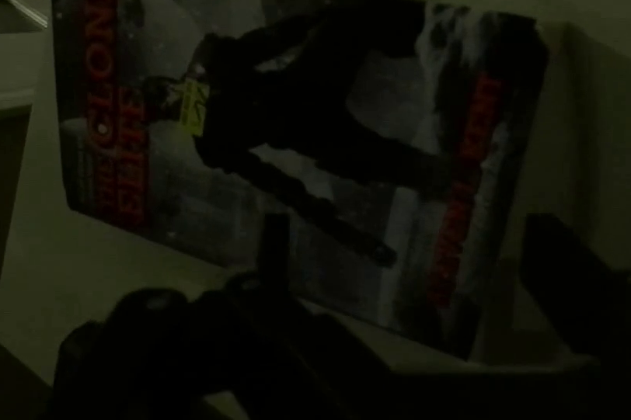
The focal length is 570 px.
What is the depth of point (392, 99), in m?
0.167
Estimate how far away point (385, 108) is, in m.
0.168
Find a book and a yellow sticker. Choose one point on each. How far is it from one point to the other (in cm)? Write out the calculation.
Book: at (304, 100), depth ≈ 17.9 cm
Yellow sticker: at (196, 90), depth ≈ 19.5 cm
Gap across the image ≈ 3.7 cm
Depth gap = 19.5 - 17.9 = 1.6 cm
Total distance = √(gap across the image² + depth gap²) = √(3.7² + 1.6²) = 4.0 cm
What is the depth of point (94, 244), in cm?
28.6
